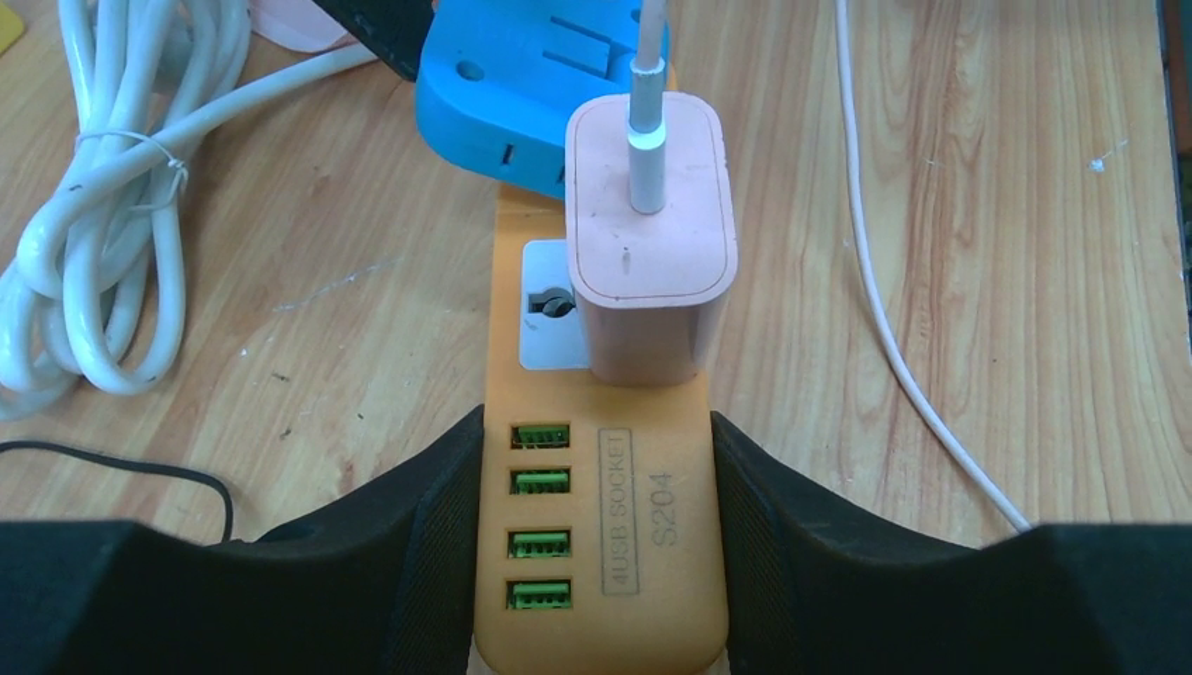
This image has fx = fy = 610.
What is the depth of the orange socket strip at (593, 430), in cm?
12.7
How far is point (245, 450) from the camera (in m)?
0.174
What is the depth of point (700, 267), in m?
0.095
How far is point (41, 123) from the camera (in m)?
0.245
